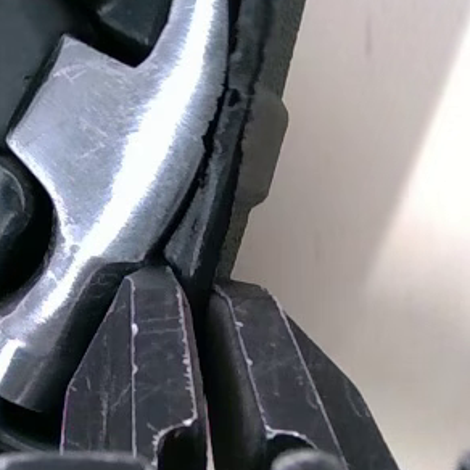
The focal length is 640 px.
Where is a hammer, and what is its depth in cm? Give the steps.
Position in the image: (102, 148)
Edge pixels: (33, 101), (188, 189)
Size in the image = sqrt((188 - 33)**2 + (189 - 101)**2) = 178 px
True size ~ 3.0 cm
Distance from the camera = focal length * true size / size in the image = 640 * 3.0 / 178 = 10.8 cm
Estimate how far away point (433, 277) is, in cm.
11.9
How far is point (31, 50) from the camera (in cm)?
10.5
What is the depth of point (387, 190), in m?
0.13
